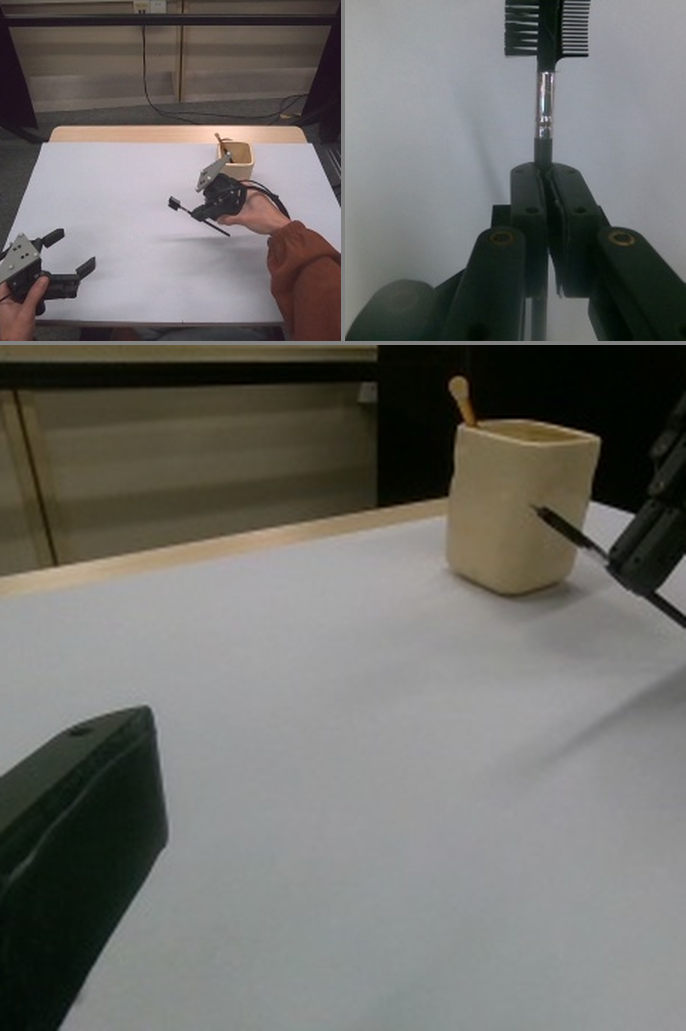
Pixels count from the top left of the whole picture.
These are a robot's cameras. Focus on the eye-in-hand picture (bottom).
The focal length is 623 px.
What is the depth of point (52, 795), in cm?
6.9
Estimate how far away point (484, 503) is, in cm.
43.5
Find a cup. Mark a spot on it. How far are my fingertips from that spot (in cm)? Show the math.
Where the fingertips would meet: at (445, 730), depth ≈ 11.4 cm
Cup: at (515, 506), depth ≈ 42.2 cm
Ahead = object depth − fingertip depth = 42.2 − 11.4 = 30.8 cm
Right of the fingertips ≈ 7.4 cm
Down from the fingertips ≈ -13.2 cm
Total distance = √(ahead² + right² + down²) = √(30.8² + 7.4² + (-13.2)²) = 34.3 cm
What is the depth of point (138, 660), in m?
0.35
